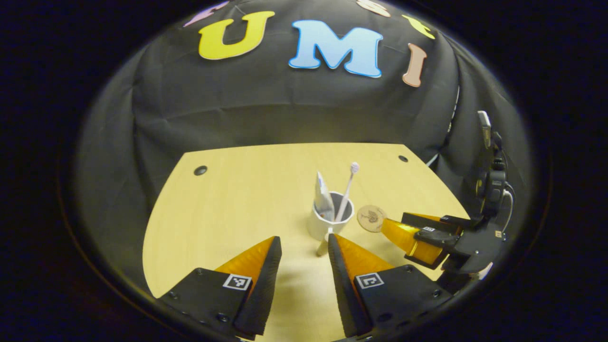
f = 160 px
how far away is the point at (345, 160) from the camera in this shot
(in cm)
64.2 centimeters
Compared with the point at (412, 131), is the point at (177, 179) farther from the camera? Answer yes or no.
no
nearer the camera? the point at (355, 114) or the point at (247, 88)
the point at (247, 88)
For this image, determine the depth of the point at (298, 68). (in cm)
49.1 centimeters
